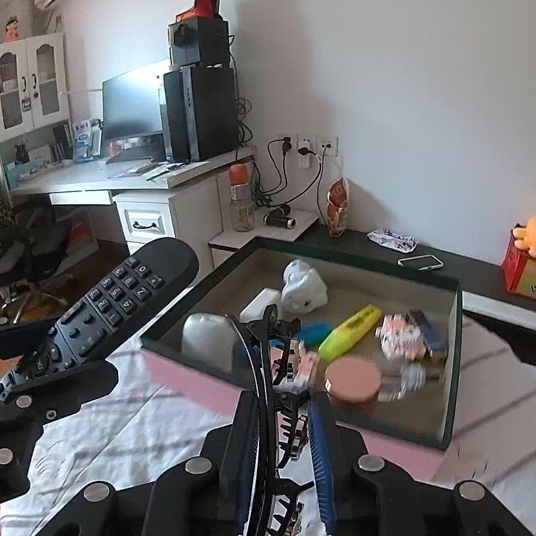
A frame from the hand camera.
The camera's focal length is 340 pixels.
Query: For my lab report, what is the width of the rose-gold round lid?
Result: about 4.3 centimeters
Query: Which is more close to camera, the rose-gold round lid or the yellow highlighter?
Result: the rose-gold round lid
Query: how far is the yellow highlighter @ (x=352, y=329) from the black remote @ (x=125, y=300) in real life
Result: about 25.2 centimeters
